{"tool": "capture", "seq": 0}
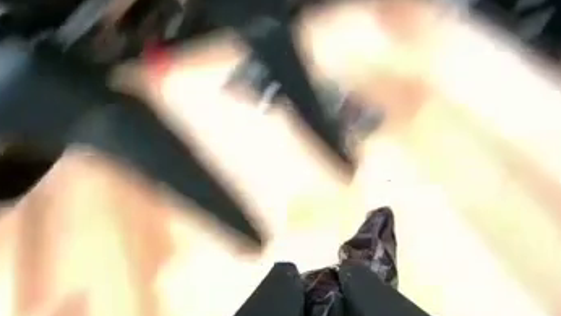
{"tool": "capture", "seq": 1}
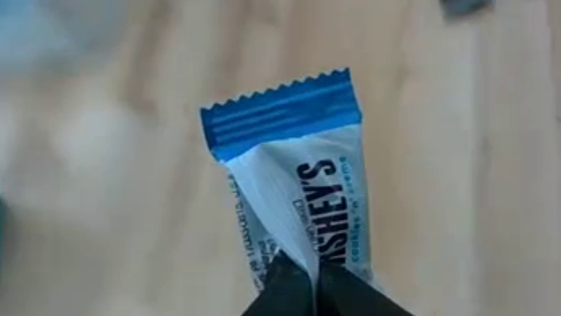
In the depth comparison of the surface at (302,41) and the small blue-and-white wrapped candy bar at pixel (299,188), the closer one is the small blue-and-white wrapped candy bar at pixel (299,188).
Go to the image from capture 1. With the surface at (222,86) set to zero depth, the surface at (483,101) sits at -74 mm.
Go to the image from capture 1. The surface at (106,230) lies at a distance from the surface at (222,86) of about 131 mm.
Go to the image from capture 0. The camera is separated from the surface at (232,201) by 141 mm.
